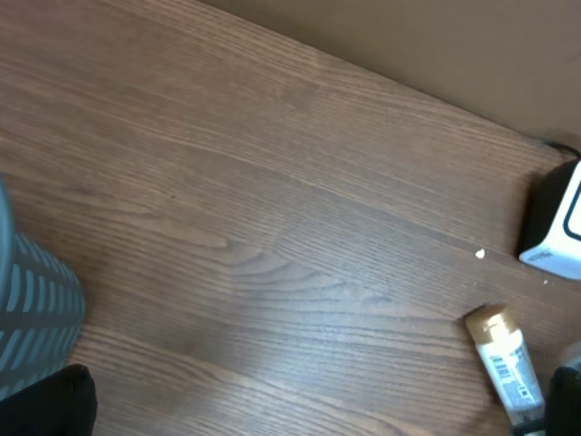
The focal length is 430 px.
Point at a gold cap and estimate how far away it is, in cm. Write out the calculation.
Pixel: (490, 324)
Opposite edges: (470, 333), (507, 315)
Apparent span = √((507 - 470)² + (333 - 315)²) = 41 px
Real span ≈ 4.2 cm
Depth = focal length · real span / apparent span = 430 · 4.2 / 41 = 44.0 cm
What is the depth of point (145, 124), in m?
0.45
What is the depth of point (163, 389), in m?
0.41
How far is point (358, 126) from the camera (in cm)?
50.1
